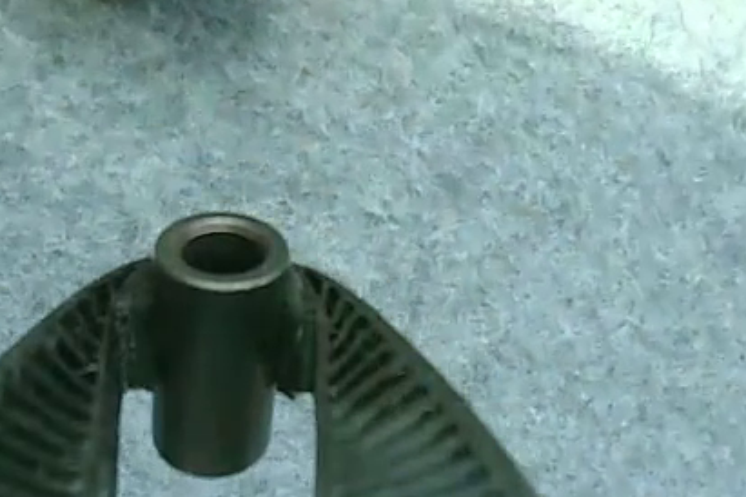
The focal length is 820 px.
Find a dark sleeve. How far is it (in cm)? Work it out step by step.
Pixel: (213, 350)
Edges: (215, 214), (224, 473)
Apparent span = √((224 - 215)² + (473 - 214)²) = 259 px
Actual span ≈ 3.7 cm
Depth = focal length × actual span / apparent span = 820 × 3.7 / 259 = 11.7 cm
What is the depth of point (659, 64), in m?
0.22
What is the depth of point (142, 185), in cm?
20.1
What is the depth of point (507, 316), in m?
0.21
